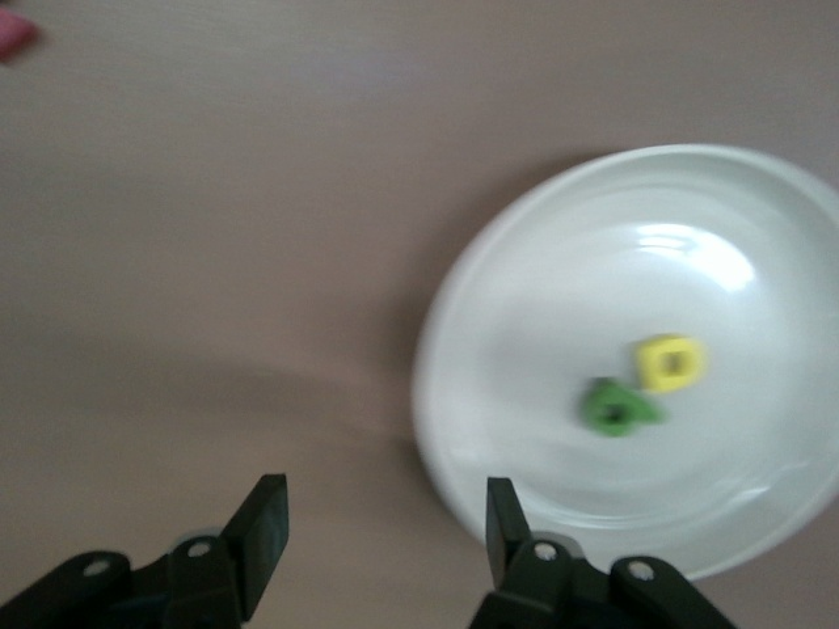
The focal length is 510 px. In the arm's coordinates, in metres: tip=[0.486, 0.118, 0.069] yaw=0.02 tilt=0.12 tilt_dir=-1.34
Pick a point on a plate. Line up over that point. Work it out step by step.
Plate: at (452, 329)
Spot straight below the gripper: (393, 408)
Error right in the picture ≈ 0.026 m
Error up in the picture ≈ 0.042 m
Picture right, in the arm's axes = (cos(yaw), sin(yaw)) = (cos(0.02), sin(0.02)) = (1.000, 0.020)
Picture up, in the arm's axes = (-sin(yaw), cos(yaw)) = (-0.020, 1.000)
Move = error right · picture right + error up · picture up = 0.026 · (1.000, 0.020) + 0.042 · (-0.020, 1.000) = (0.025, 0.043) m
New position = tip + move = (0.486, 0.118) + (0.025, 0.043) = (0.511, 0.161) m
Distance to move = √(0.025² + 0.043²) = 0.050 m
Lined up before moving (within 0.02 m)? 0.050 ≥ 0.02, so no
